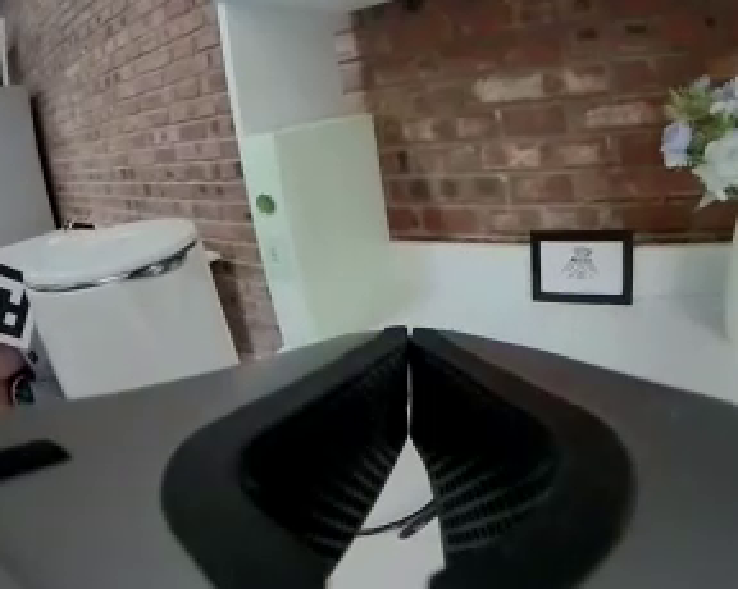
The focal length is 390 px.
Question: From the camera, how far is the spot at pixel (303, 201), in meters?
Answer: ~0.506 m.

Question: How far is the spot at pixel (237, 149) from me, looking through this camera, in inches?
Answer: ~37.9 in.

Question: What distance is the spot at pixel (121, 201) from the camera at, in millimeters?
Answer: ~1490 mm.

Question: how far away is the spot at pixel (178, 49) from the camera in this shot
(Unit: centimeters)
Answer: ~92.3 cm.

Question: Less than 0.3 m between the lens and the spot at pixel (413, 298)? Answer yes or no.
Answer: No.

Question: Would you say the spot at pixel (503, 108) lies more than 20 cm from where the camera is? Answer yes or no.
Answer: Yes.

